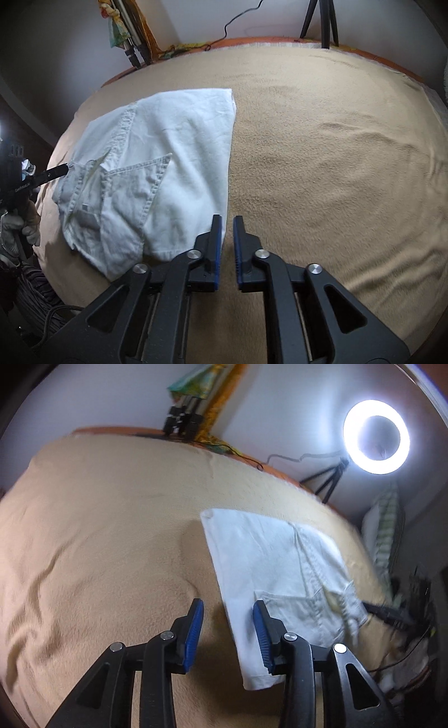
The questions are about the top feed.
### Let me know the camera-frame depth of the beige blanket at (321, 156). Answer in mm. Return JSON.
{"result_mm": 146}

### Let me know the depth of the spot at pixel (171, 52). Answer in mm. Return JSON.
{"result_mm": 362}

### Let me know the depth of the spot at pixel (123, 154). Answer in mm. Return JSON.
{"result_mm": 179}

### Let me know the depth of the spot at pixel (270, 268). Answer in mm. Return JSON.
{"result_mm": 67}

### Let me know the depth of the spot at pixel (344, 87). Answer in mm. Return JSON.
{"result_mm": 181}

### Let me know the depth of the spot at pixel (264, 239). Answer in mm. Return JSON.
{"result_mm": 128}

